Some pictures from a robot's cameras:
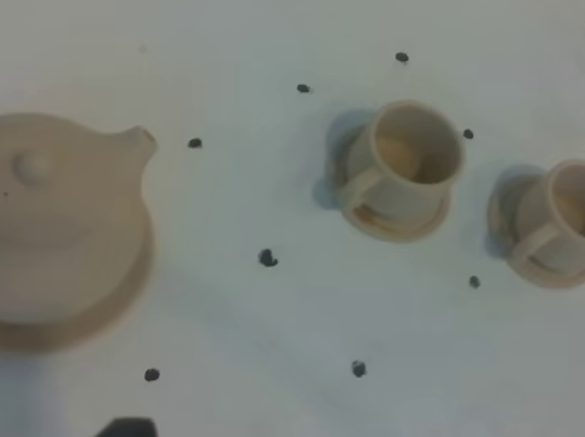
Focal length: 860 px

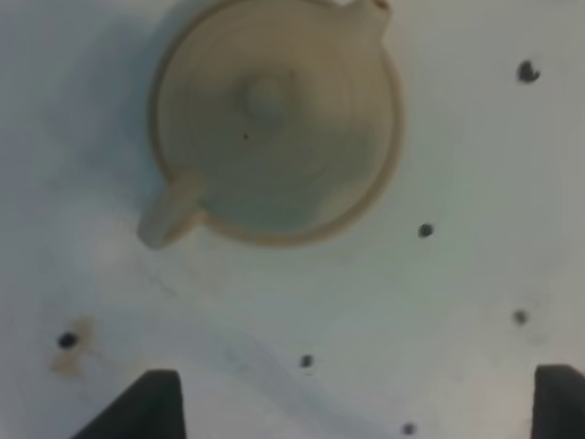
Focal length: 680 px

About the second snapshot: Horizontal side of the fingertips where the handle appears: left
